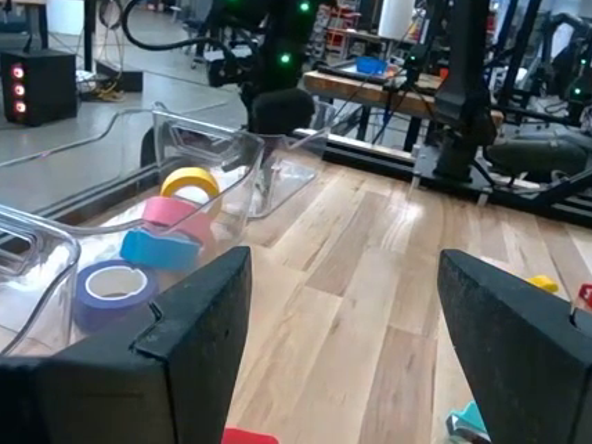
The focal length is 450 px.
Query: In an image editor, if I drag the gripper horizontally until it overlaps the blue tape roll @ column 168, row 252, which direction, left or right, do I drag?
Result: left
Query: If the wrist turned the camera toward the blue tape roll @ column 168, row 252, would it be turning right or left?
Result: left
